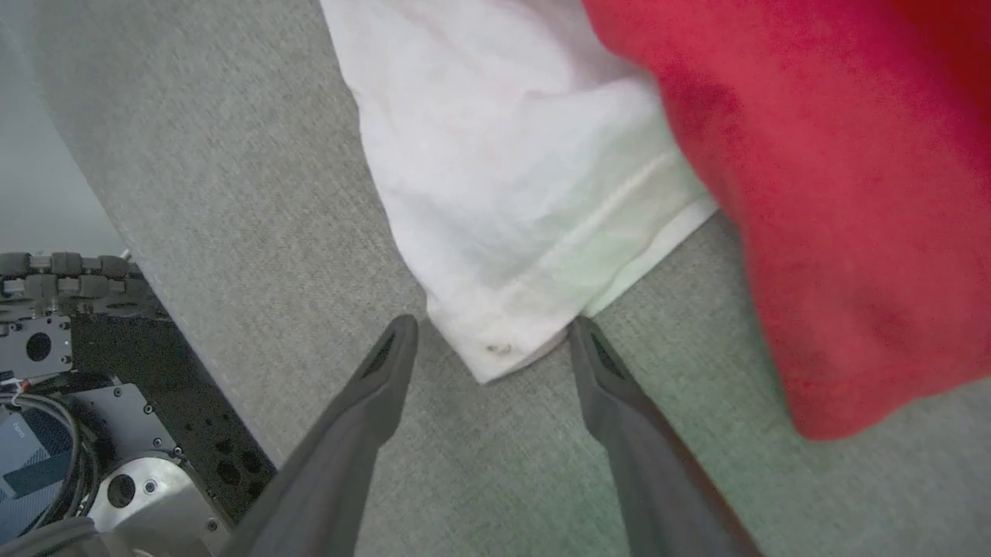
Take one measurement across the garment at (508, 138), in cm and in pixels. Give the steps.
Physical size: about 8.3 cm
Edges: (382, 203), (643, 71)
Size in pixels = sqrt((643 - 382)^2 + (203 - 71)^2) = 292 px
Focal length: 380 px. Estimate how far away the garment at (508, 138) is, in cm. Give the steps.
Depth = focal length * physical size / size in pixels = 380 * 8.3 / 292 = 10.8 cm
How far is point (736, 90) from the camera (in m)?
0.10
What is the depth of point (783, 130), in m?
0.10
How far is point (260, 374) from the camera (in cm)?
12.2
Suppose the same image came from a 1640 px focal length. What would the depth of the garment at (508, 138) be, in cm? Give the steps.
Depth = focal length * physical size / size in pixels = 1640 * 8.3 / 292 = 46.6 cm
